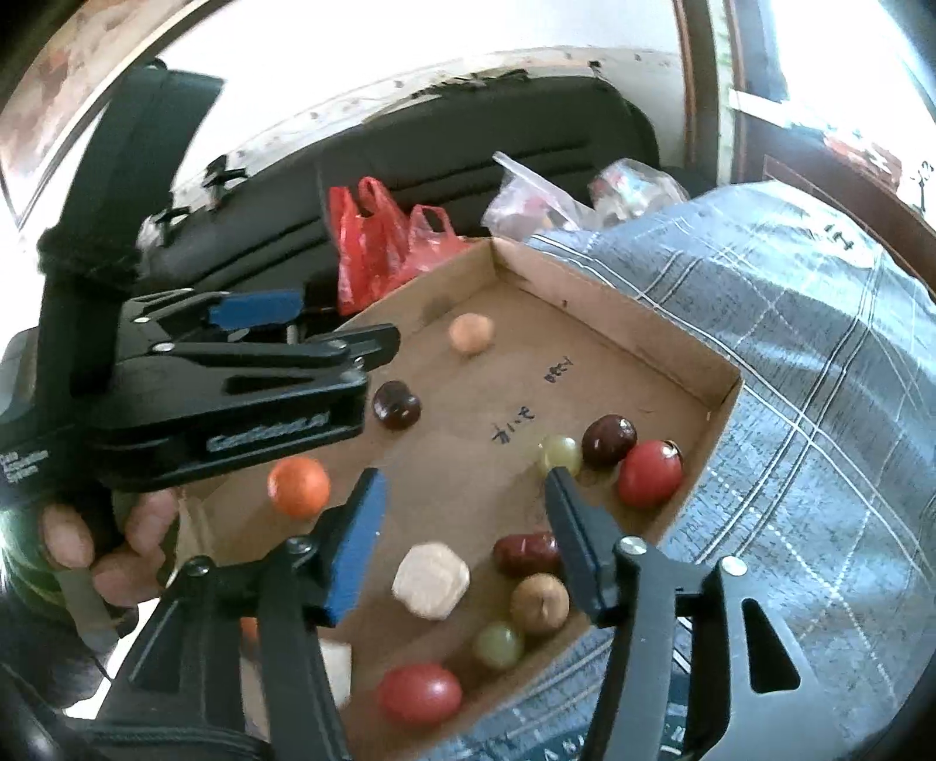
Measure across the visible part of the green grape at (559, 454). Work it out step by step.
Physical span ≈ 2.0 cm
Opposite edges: (540, 453), (581, 457)
Apparent span = √((581 - 540)² + (457 - 453)²) = 41 px
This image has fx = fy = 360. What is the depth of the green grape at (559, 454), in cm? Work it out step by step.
Depth = focal length × physical span / apparent span = 360 × 2.0 / 41 = 17.6 cm
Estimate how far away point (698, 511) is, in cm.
15.0
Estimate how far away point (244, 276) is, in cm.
94.4
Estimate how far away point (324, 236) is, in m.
0.919
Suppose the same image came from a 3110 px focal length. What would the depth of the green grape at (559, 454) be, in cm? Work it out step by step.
Depth = focal length × physical span / apparent span = 3110 × 2.0 / 41 = 151.7 cm
